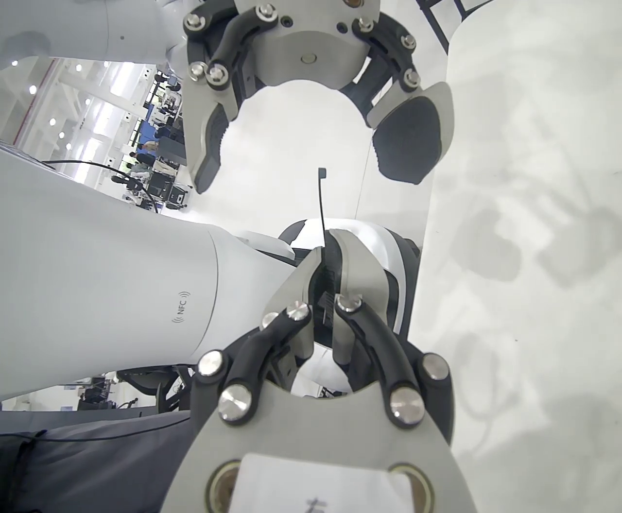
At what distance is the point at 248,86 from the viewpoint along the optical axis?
0.388 ft

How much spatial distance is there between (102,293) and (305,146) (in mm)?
1816

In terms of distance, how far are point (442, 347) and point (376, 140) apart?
0.204m

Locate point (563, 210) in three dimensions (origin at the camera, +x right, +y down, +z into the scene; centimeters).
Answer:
(20.2, -2.9, 18.6)

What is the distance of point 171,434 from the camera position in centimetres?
46.6

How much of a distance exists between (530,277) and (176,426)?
0.694m

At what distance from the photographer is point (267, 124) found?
243.5 cm

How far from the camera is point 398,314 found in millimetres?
692

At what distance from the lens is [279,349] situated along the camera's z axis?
0.073 meters

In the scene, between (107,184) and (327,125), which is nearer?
(327,125)

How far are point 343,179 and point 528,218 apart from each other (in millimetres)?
1300

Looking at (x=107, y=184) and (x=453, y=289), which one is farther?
(x=107, y=184)

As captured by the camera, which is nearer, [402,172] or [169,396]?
[402,172]

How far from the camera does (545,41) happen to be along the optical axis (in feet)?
0.727

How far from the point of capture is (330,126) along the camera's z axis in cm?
167.8

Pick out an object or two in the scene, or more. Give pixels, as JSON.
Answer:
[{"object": "thin black plastic zip tie", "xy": [322, 203]}]

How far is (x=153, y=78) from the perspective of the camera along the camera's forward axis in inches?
156.18

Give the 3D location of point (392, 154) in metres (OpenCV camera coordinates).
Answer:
(0.044, -0.055, 0.140)
